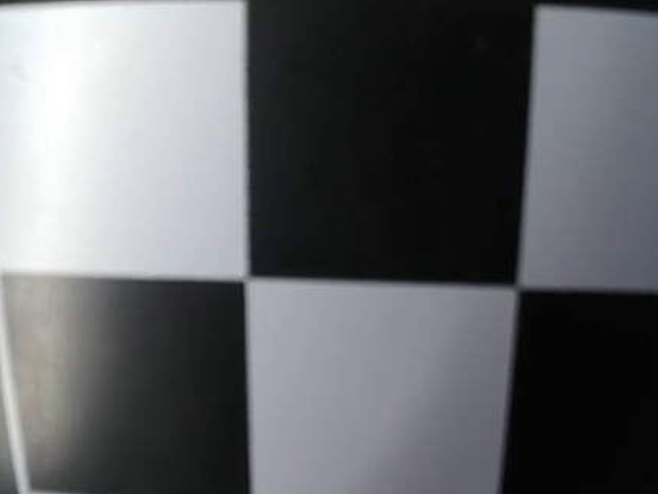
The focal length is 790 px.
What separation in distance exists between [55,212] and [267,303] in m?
0.03

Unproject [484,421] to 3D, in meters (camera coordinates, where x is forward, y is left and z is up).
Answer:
(0.095, -0.019, -0.021)

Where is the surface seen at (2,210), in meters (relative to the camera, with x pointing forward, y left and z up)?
(0.092, 0.040, 0.005)

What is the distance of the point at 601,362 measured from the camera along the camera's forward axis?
0.09 meters

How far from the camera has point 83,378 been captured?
0.317ft

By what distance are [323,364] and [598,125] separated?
0.138ft

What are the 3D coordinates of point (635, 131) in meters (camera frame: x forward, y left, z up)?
(0.085, -0.034, 0.013)

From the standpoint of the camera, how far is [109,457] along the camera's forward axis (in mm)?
99

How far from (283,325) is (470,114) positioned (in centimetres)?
3.3

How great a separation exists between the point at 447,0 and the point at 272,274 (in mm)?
36

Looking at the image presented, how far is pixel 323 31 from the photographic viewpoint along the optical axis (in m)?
0.08

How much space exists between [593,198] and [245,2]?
1.74 inches

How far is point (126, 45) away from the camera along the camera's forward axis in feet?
0.28

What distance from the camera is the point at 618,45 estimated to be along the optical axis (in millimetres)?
82

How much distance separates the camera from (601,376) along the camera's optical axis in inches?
3.62

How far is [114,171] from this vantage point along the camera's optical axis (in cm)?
9.0

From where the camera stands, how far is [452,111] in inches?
3.37
